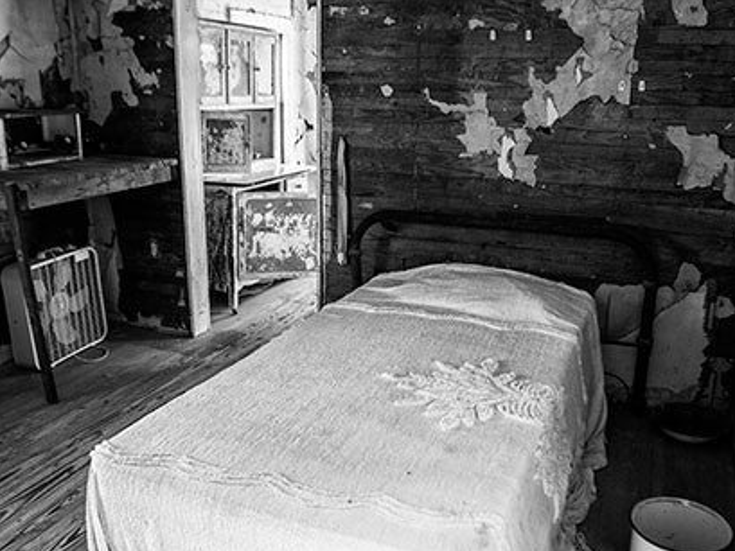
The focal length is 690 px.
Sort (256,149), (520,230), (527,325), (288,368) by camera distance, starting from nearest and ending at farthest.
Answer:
(288,368) < (527,325) < (520,230) < (256,149)

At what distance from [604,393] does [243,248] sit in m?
2.69

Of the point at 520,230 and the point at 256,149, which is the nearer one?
the point at 520,230

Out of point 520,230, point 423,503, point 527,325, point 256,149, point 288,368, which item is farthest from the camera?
point 256,149

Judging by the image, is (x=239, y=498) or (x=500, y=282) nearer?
(x=239, y=498)

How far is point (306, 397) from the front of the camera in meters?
2.13

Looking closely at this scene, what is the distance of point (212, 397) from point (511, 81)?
6.83ft

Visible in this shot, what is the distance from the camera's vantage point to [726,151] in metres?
2.99

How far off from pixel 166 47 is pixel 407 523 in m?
3.34

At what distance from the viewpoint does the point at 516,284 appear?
10.0ft

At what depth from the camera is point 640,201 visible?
125 inches

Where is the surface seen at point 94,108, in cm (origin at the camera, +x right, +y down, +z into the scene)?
(-166, -101, 429)

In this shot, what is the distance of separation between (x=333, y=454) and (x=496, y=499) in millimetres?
446

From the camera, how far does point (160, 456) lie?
1.78 meters

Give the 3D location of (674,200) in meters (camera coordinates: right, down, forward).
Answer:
(1.40, -0.34, 3.11)

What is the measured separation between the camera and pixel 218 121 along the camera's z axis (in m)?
5.06

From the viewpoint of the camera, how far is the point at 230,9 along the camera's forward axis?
5.07m

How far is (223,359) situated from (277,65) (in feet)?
9.34

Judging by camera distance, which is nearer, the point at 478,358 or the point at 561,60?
the point at 478,358

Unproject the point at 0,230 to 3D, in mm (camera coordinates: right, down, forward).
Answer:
(-2024, -242, 3881)

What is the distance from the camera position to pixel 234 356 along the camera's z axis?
4023mm

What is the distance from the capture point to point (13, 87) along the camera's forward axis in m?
3.92

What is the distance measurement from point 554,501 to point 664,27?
2178 millimetres
